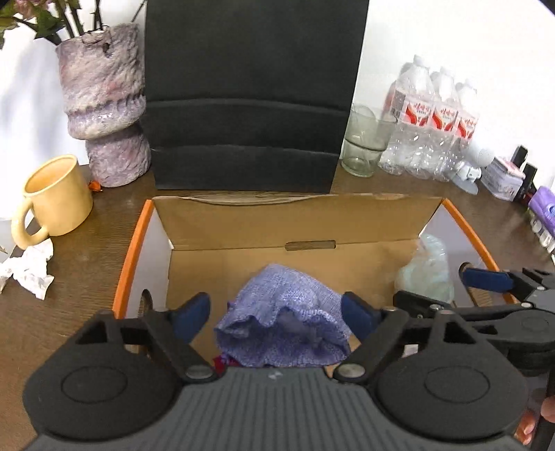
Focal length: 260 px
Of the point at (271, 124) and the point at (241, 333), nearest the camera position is the point at (241, 333).
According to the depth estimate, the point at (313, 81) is 0.26 m from the camera.
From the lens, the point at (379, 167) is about 0.45 m away.
